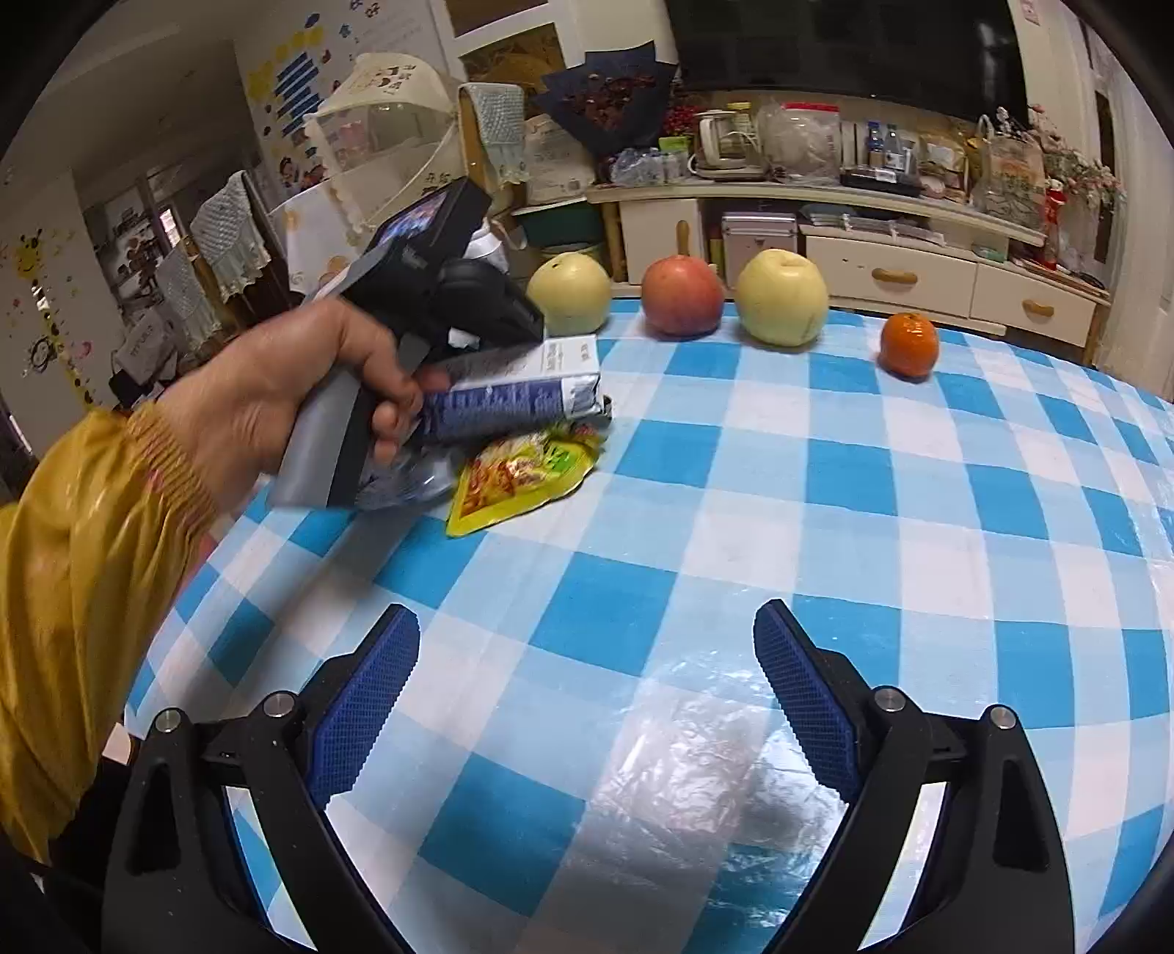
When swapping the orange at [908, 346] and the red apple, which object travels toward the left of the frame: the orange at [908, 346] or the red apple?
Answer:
The orange
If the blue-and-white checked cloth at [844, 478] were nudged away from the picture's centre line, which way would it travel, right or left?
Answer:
Right
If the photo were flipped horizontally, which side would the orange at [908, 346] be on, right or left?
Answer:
Left
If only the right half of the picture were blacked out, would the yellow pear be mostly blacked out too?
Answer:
Yes
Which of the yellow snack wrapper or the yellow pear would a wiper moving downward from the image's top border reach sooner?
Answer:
The yellow pear
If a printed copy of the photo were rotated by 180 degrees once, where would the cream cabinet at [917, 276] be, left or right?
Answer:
Left
